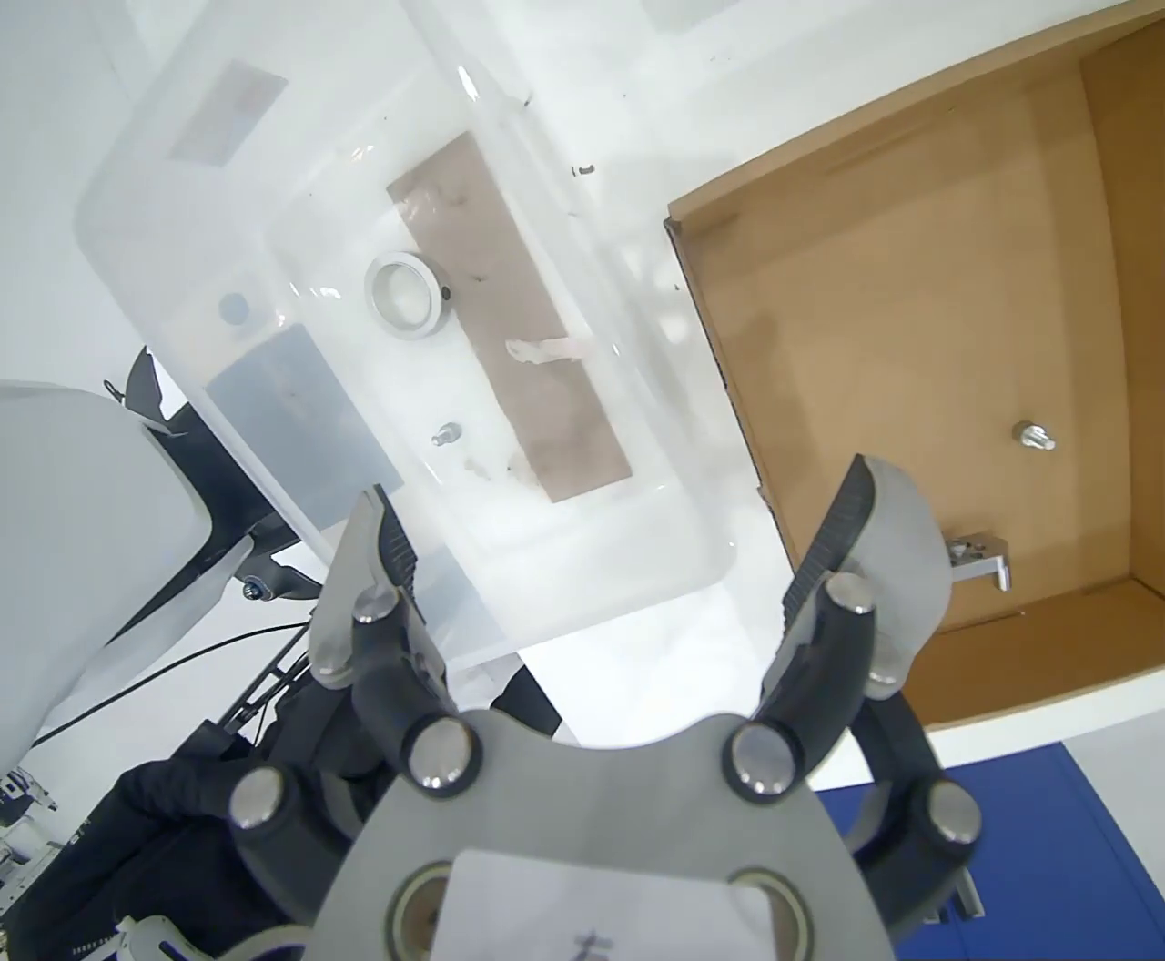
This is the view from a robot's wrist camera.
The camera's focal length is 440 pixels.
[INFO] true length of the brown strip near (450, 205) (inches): 8.5
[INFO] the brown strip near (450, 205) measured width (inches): 2.2
